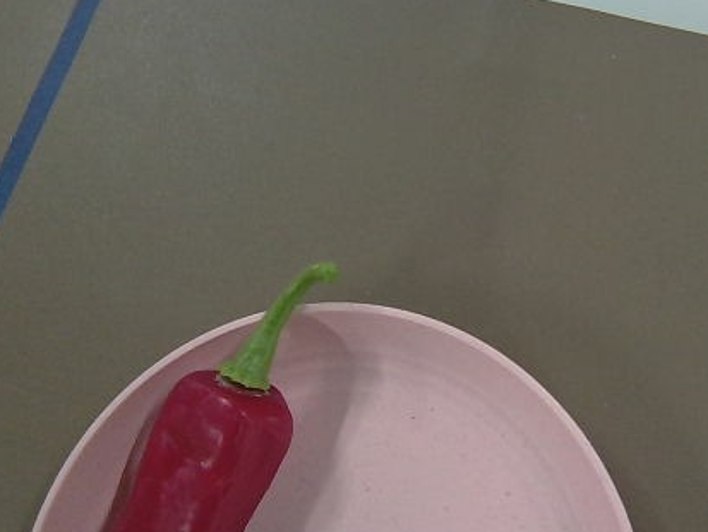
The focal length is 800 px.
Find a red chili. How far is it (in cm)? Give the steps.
Location: (222, 429)
Edge pixels: (150, 432), (265, 490)
Apparent span = sqrt((265 - 150)^2 + (490 - 432)^2) = 129 px
Physical span: about 4.2 cm
Depth = focal length * physical span / apparent span = 800 * 4.2 / 129 = 26.0 cm
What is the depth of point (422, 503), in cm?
27.4
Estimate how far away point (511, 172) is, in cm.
30.7
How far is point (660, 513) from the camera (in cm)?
27.0
